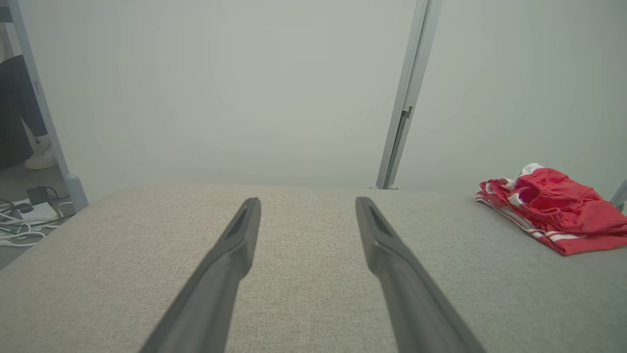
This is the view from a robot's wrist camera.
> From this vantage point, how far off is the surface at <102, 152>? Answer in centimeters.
Looks like 64.9 centimeters.
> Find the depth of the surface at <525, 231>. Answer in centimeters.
Around 36.6 centimeters.
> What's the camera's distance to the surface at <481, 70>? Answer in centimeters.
About 66.0 centimeters.
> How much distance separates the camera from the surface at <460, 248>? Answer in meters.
About 0.309 meters from the camera.
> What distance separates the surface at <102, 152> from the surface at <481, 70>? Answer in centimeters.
Around 109.0 centimeters, point to point.
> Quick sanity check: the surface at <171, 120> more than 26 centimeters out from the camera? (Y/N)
Y.
